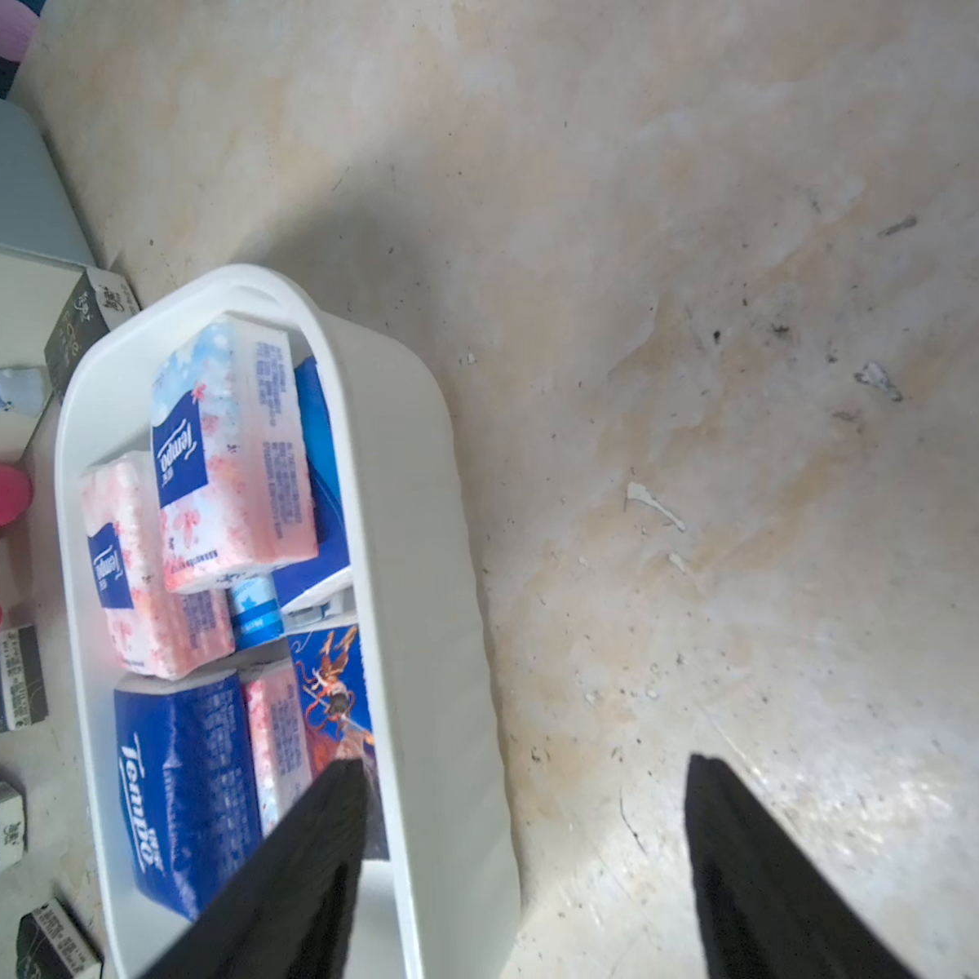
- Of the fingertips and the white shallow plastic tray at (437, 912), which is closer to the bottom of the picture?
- the white shallow plastic tray at (437, 912)
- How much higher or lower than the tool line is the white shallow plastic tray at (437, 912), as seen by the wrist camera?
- 6.3 centimetres down
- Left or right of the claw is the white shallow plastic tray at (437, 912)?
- left
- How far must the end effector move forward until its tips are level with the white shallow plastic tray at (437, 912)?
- 1.4 centimetres
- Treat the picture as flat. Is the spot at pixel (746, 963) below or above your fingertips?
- below
